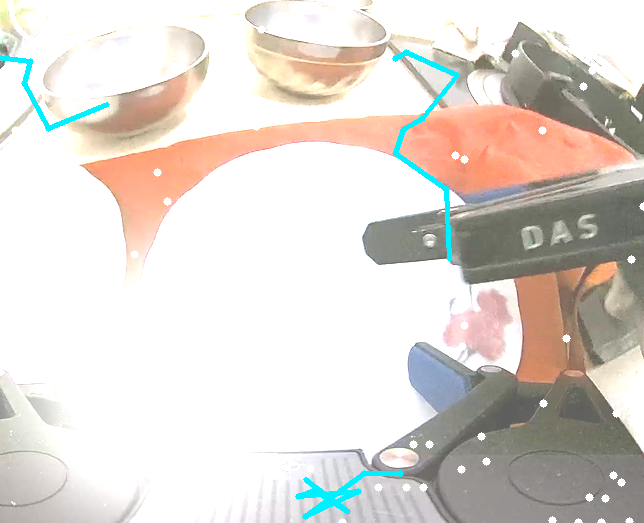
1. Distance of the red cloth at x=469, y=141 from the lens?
24.8 centimeters
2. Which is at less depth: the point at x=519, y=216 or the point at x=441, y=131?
the point at x=519, y=216
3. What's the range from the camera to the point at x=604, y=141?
22.8 centimeters
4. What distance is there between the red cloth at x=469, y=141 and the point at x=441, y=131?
2.3 centimeters
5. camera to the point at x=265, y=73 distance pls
25.4 centimeters
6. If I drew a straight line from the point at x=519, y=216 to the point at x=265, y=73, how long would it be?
22.7 centimeters
